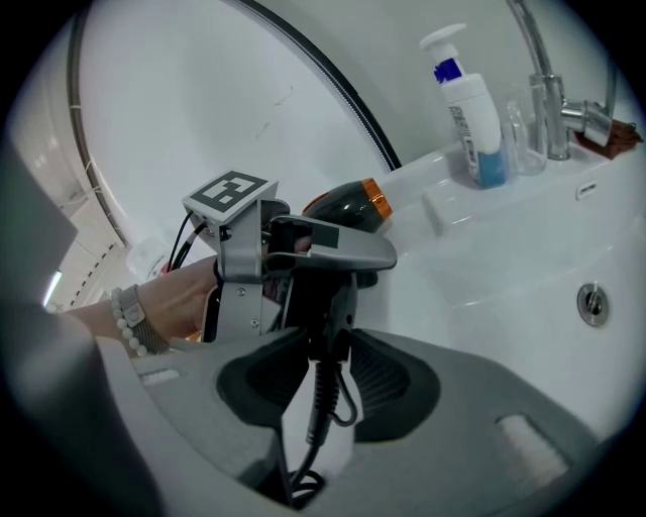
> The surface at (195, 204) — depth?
roughly 9.4 centimetres
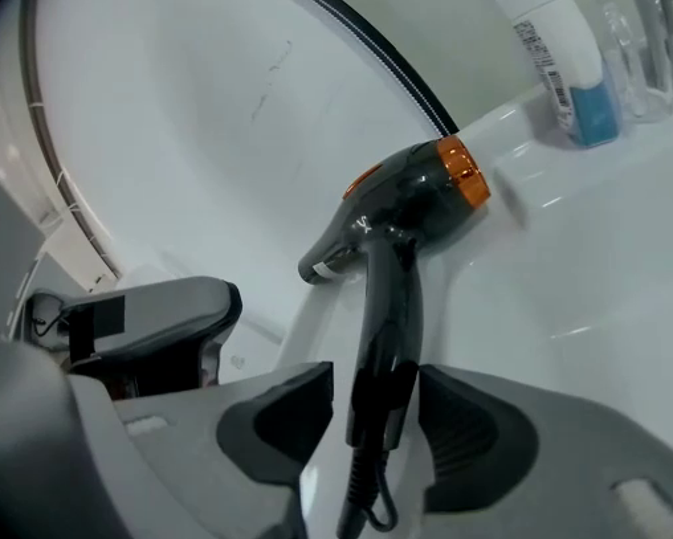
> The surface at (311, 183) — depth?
roughly 28.2 centimetres
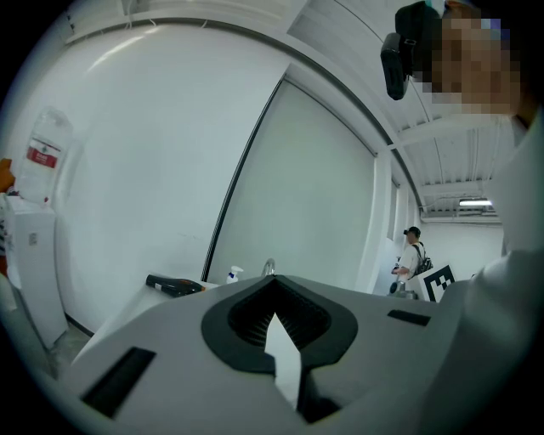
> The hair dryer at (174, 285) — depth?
roughly 38.8 centimetres
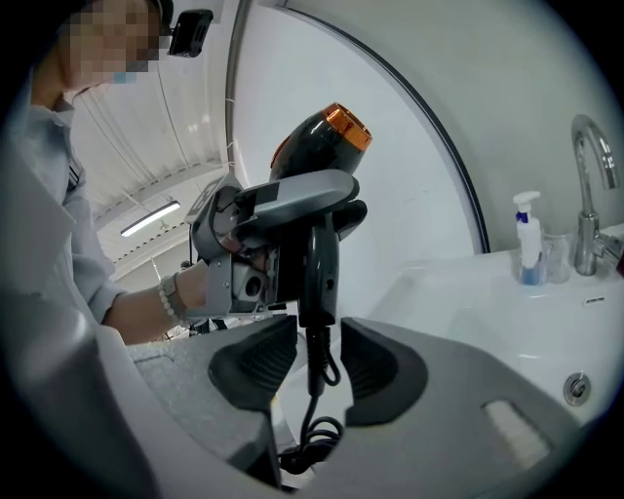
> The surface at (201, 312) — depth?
roughly 10.3 centimetres
